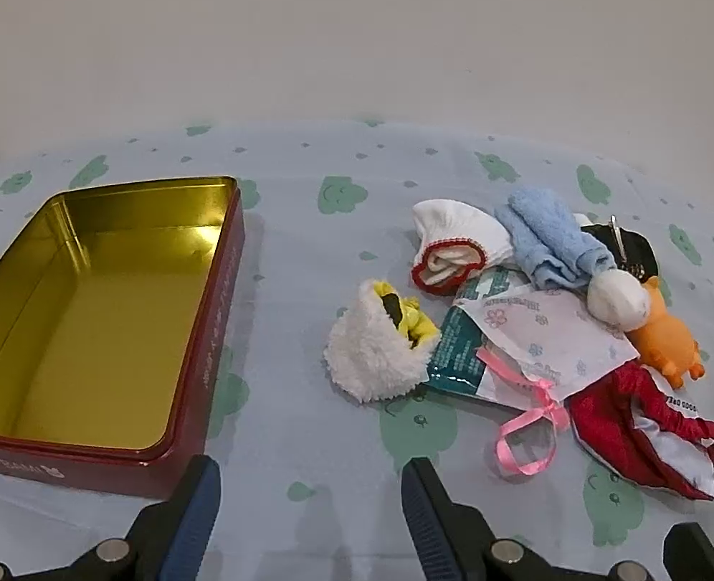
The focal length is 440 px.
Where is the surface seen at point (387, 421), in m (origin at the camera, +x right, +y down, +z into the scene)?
(0.018, 0.071, 0.235)

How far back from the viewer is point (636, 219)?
42.2cm

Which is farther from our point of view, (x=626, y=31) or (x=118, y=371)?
(x=626, y=31)

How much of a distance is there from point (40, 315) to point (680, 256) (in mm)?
608

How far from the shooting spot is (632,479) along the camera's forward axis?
206 mm

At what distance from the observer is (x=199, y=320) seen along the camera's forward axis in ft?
0.709

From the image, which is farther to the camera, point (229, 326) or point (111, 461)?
point (229, 326)

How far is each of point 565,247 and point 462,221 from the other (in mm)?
80

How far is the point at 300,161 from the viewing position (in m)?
0.443

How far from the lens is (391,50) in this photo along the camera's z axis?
0.447 m

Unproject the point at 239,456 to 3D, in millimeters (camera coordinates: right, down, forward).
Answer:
(-61, 86, 213)

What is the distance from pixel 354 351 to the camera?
23.5cm

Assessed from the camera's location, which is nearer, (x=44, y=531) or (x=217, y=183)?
(x=44, y=531)

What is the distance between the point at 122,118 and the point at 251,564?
0.547m

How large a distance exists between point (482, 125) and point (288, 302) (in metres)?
0.356

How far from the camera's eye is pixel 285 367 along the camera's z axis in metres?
0.258

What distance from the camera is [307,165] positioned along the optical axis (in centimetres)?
43.6

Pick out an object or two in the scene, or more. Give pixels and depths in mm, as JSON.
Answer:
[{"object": "shiny red eye mask", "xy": [640, 433], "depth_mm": 205}, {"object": "red tin", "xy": [88, 326], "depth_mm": 276}, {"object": "table", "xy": [317, 541], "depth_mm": 183}, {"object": "orange rubbery toy", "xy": [665, 340], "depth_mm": 248}, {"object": "fluffy white pouch", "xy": [375, 351], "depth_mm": 226}, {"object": "rolled blue towel", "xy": [550, 243], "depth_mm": 273}]
